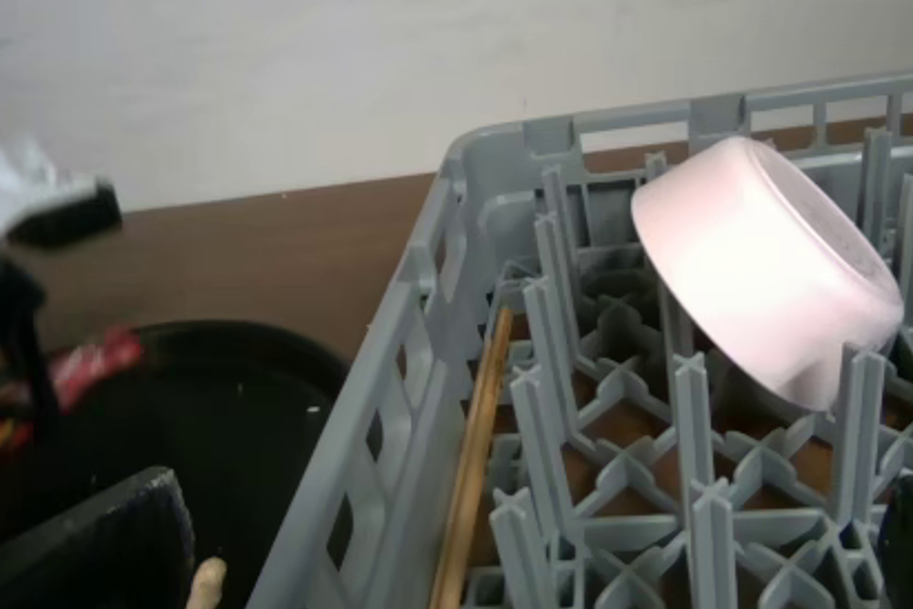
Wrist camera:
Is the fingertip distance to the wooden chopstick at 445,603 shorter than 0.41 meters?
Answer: Yes.
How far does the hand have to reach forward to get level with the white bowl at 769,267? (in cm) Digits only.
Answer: 15.8
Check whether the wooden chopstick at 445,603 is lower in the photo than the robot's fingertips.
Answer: Yes.
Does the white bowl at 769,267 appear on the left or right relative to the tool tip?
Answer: right
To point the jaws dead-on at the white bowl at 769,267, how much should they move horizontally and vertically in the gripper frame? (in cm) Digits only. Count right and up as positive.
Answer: [8.6, -4.2]
